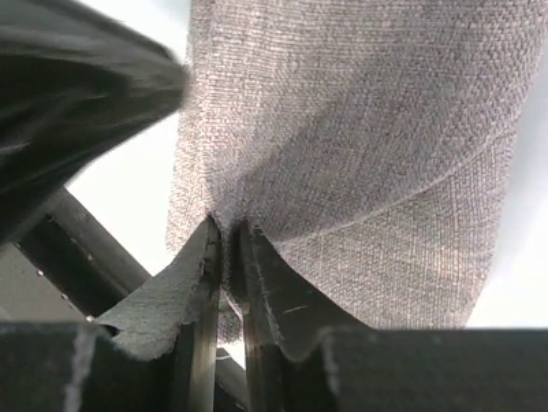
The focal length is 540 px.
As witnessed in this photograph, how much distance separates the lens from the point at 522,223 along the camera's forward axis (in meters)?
0.157

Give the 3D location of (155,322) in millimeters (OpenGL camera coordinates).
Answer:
(-18, -17, -80)

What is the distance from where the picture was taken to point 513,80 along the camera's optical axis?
0.128m

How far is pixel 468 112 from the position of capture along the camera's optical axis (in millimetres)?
133

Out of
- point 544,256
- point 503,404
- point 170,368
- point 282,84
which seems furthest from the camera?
point 544,256

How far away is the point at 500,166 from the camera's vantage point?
144 mm

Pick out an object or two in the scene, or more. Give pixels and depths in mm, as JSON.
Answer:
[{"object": "napkin", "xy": [377, 44], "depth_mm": 131}]

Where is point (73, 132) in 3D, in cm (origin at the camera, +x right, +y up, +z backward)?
(-4.2, 1.5, -10.8)

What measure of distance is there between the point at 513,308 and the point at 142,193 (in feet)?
0.409

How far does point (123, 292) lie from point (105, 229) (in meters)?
0.030

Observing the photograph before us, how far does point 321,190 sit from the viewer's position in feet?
0.503

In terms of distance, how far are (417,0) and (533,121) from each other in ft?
0.147

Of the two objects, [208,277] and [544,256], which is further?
[544,256]

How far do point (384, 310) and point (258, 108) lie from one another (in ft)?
0.246

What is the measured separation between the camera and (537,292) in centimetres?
16.7

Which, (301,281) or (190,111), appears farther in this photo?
(190,111)

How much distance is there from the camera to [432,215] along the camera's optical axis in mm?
153

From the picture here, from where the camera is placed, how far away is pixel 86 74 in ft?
0.324
